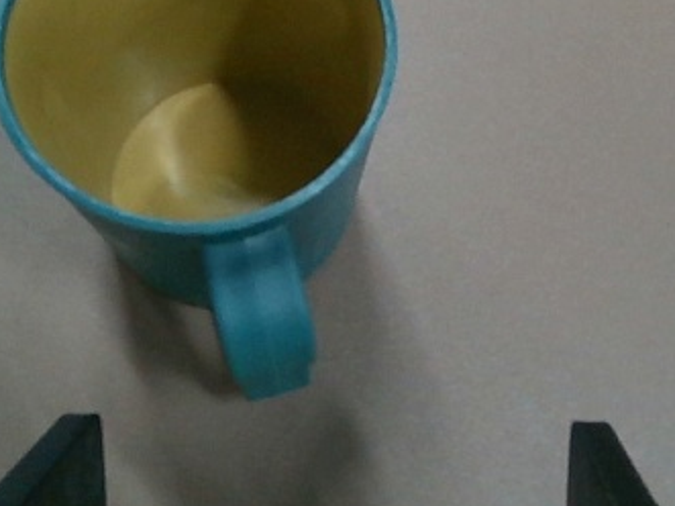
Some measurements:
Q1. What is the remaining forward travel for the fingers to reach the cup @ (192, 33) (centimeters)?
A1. 7.1 centimeters

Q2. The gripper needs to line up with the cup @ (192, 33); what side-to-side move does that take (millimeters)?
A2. left: 46 millimeters

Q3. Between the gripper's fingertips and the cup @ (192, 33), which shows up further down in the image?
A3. the gripper's fingertips

